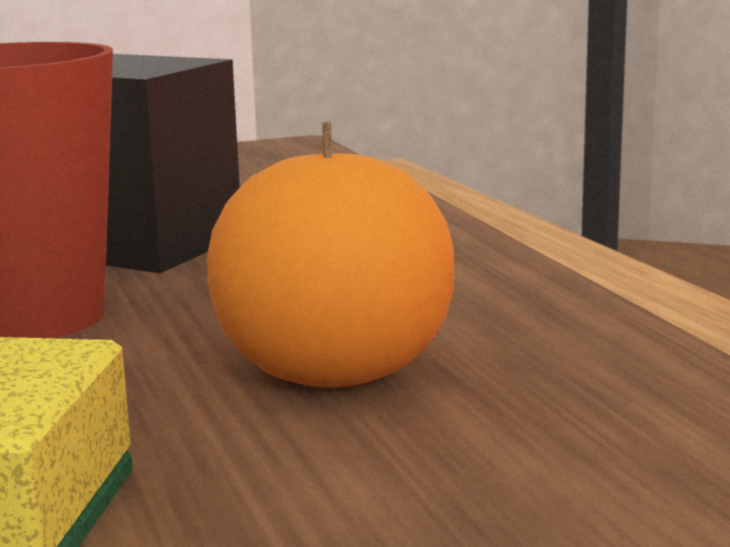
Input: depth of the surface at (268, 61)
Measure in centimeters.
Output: 315.8 centimeters
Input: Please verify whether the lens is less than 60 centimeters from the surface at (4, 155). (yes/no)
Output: Yes
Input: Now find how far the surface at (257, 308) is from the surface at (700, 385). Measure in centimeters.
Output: 13.3 centimeters
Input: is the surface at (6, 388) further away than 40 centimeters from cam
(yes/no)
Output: No
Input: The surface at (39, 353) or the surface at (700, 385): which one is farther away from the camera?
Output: The surface at (700, 385)
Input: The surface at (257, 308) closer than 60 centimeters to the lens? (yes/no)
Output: Yes
